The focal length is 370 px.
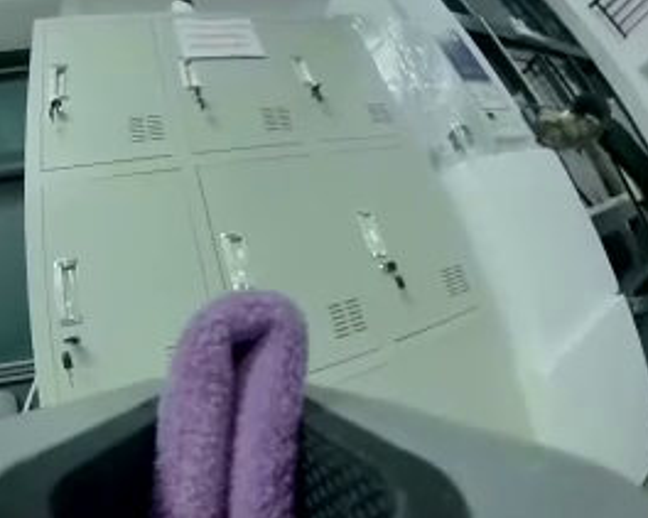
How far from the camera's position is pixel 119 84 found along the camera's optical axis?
65.2cm

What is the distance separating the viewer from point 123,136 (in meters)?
0.626

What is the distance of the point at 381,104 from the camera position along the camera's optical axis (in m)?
0.952

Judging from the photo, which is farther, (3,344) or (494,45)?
(494,45)

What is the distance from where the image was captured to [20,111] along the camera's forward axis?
129.3 centimetres

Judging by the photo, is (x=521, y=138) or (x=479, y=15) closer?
(x=521, y=138)

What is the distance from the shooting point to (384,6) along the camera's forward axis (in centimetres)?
196.7

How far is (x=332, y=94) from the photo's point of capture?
89.1 cm

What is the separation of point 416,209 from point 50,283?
770 millimetres

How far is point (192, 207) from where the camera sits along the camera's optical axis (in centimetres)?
64.8

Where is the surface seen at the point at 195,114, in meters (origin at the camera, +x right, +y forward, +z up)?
(-0.267, 0.709, 0.306)

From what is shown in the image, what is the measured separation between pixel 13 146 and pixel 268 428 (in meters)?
1.885

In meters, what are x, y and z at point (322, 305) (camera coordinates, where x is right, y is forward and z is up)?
(-0.001, 0.702, -0.087)

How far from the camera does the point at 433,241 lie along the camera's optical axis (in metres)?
0.864

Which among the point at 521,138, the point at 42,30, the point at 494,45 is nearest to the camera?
the point at 42,30

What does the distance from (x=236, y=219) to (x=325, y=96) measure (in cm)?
42.3

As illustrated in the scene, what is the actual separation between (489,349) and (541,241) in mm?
329
